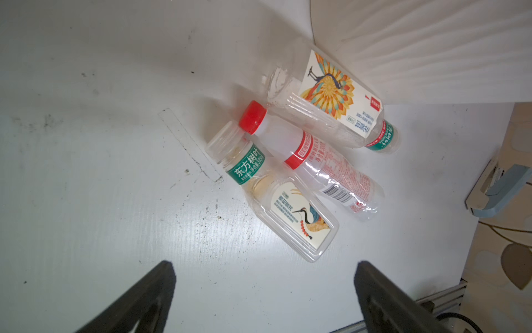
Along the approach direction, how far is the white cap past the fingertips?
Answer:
around 10 cm
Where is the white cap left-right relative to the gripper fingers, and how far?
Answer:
left by 3 cm
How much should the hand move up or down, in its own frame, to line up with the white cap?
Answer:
up by 3 cm
